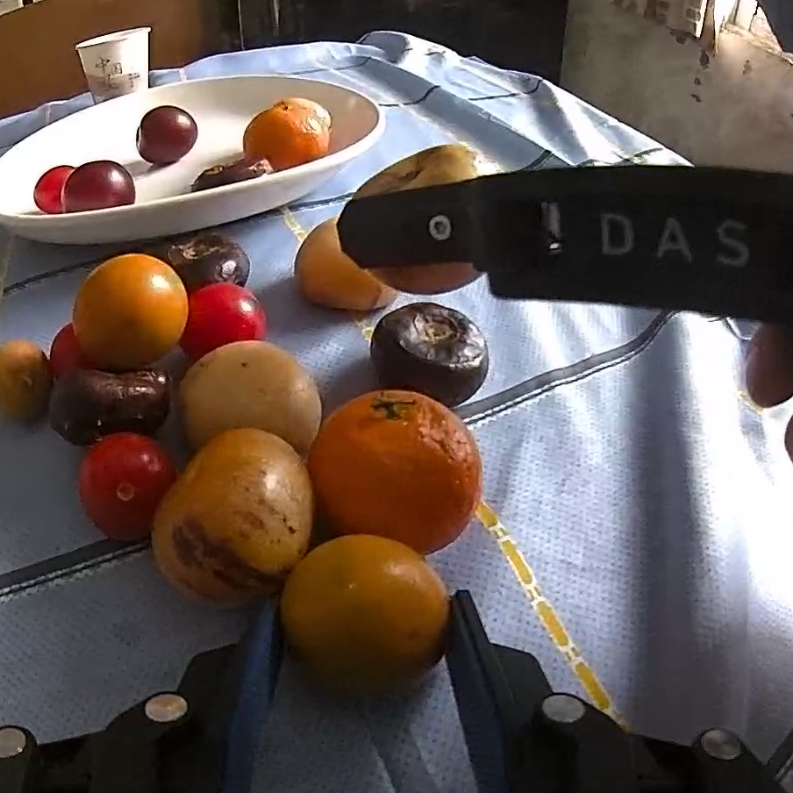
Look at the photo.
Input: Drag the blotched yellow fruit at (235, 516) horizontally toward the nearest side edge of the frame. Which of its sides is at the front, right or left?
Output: Left
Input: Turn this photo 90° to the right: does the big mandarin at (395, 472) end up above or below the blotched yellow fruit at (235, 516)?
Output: Below
